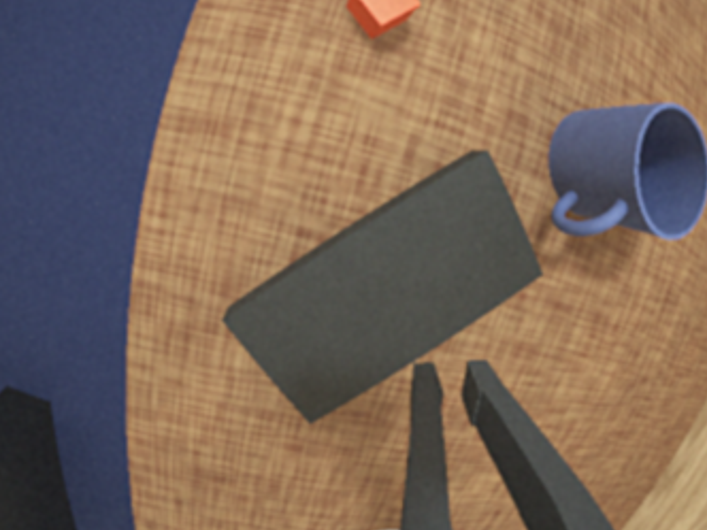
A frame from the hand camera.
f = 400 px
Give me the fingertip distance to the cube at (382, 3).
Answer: approximately 0.215 meters
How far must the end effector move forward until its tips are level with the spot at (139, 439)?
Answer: approximately 0.094 meters
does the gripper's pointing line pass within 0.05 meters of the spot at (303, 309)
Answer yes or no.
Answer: no
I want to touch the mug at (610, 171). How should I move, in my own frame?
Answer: right: 0.128 meters / up: 0.072 meters / forward: 0.099 meters
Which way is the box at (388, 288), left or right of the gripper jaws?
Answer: left
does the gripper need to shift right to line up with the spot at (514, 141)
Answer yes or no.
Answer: yes
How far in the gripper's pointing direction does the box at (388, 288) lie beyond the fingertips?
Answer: approximately 0.112 meters
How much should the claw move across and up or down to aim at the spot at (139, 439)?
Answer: left: 0.222 meters / down: 0.150 meters
